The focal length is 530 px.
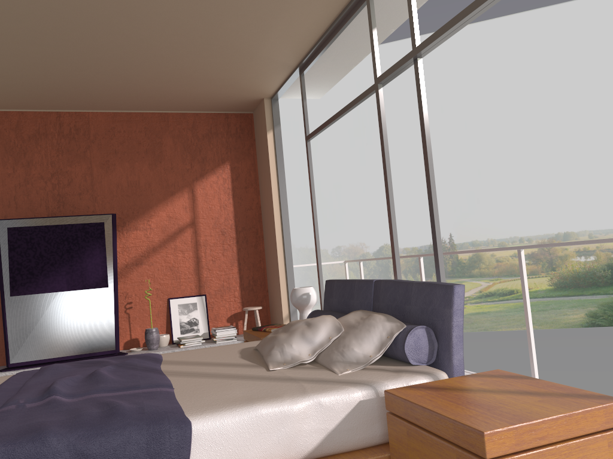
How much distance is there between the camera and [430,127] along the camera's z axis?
886 inches

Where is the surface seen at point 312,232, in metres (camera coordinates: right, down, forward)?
(0.29, 0.12, 24.22)

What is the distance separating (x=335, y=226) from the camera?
23.9 meters

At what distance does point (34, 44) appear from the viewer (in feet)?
14.8

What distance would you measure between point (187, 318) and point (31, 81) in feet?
10.2

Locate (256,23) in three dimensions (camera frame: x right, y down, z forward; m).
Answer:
(-0.42, -1.75, 4.50)

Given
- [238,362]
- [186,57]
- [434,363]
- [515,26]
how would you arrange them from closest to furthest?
[434,363], [238,362], [186,57], [515,26]

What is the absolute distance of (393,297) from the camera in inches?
119

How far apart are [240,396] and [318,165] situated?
2230 cm

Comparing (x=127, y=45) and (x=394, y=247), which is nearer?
(x=394, y=247)

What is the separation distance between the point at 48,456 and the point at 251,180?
17.6 feet

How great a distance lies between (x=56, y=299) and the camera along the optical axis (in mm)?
5674

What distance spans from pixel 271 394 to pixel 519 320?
21.0m

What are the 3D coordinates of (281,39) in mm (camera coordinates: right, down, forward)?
(-228, -1742, 4865)

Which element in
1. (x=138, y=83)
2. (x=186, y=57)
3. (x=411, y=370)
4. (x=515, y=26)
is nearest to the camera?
(x=411, y=370)

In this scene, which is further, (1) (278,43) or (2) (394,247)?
(1) (278,43)

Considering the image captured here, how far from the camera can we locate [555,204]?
68.1ft

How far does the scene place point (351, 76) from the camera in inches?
937

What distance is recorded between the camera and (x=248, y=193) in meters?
6.93

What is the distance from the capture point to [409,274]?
74.3ft

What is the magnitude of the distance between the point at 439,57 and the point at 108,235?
19711 mm

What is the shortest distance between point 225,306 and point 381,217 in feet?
55.9

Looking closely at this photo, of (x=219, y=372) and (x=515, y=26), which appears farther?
(x=515, y=26)
